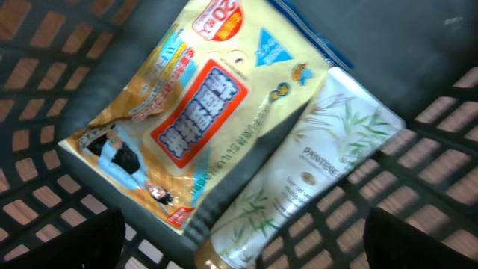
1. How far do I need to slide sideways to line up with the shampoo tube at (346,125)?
3.3 inches to the right
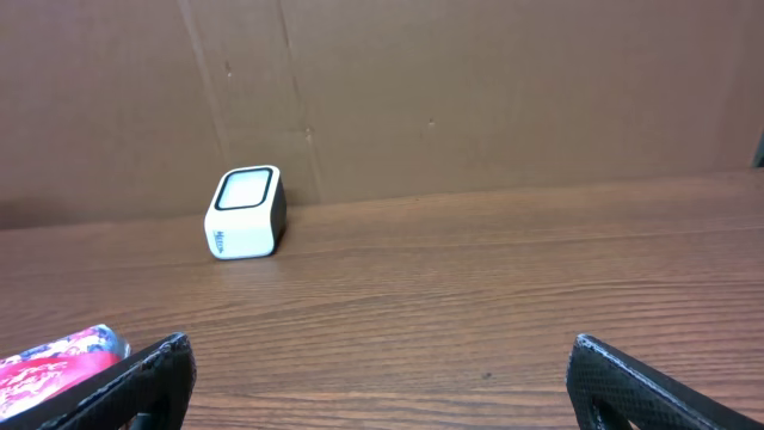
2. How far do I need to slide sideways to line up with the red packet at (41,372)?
9.8 inches to the left
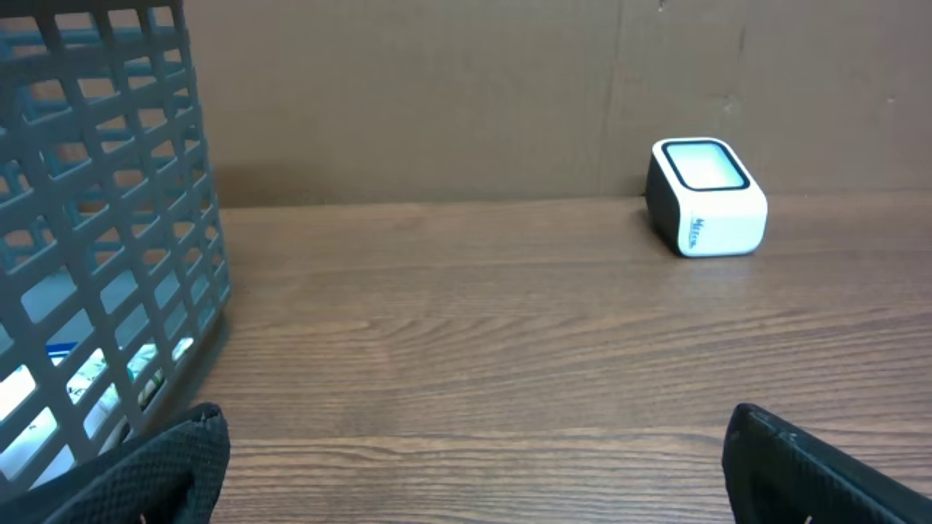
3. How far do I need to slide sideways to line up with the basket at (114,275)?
6.7 inches to the left
